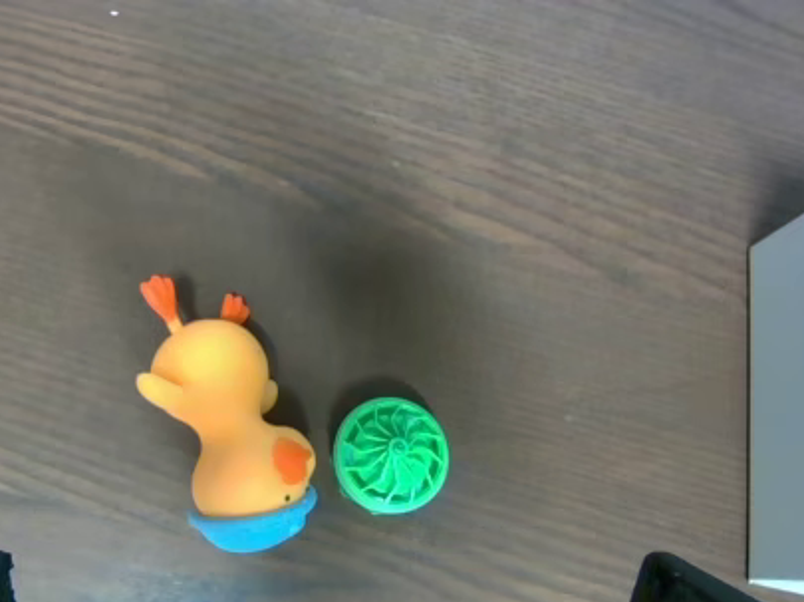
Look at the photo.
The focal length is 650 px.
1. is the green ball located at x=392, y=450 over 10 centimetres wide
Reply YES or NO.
NO
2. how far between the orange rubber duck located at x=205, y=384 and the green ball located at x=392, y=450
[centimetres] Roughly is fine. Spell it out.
nine centimetres
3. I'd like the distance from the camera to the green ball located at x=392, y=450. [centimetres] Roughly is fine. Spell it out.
twenty-eight centimetres
